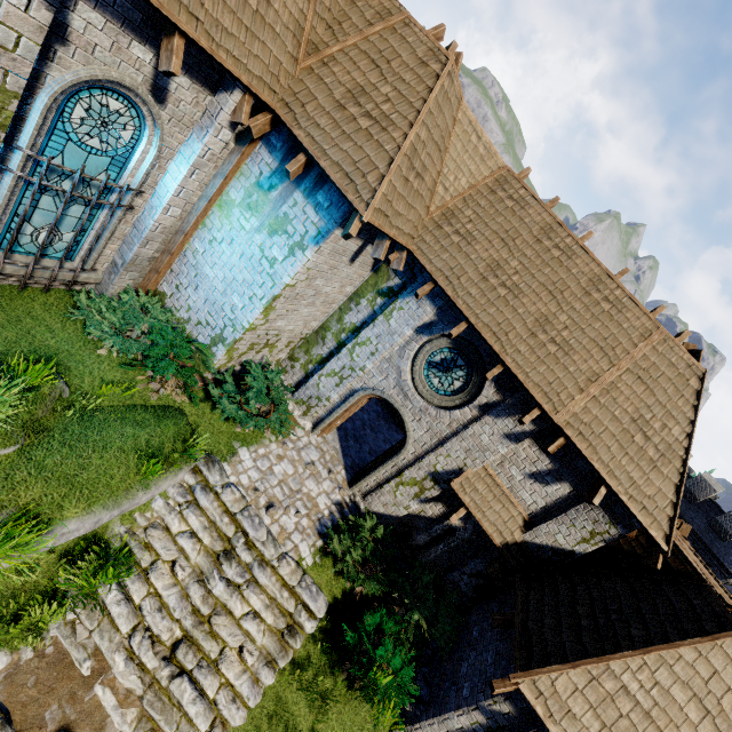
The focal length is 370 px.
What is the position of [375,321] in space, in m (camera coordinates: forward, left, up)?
(10.22, -0.27, 1.23)

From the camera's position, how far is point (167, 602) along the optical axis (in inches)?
280

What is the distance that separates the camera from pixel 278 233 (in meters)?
7.94

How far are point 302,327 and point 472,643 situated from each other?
909 centimetres

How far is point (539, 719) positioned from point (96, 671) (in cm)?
793

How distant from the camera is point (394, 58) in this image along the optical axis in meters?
7.61

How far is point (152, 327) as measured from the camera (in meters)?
8.55

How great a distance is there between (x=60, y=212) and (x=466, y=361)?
358 inches

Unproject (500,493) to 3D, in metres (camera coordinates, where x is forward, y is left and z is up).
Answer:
(9.46, -3.47, -3.30)

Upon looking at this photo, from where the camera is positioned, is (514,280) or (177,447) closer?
(177,447)

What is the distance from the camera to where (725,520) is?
931 inches

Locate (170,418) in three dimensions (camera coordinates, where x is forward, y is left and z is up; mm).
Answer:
(8242, 4392, -1172)

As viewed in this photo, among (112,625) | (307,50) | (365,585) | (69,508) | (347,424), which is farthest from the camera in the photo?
(347,424)

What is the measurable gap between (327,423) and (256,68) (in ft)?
28.0

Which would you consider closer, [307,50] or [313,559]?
[307,50]

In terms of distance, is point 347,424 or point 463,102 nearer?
point 463,102

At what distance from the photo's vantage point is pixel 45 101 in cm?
532

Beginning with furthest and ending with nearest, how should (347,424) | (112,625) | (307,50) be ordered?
(347,424) > (307,50) > (112,625)

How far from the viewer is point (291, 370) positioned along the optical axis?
11.8 meters

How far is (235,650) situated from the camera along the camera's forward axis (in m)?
7.39

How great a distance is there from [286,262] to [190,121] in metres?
3.04

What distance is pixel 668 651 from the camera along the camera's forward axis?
6.52 metres

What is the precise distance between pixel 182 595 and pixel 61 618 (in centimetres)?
191
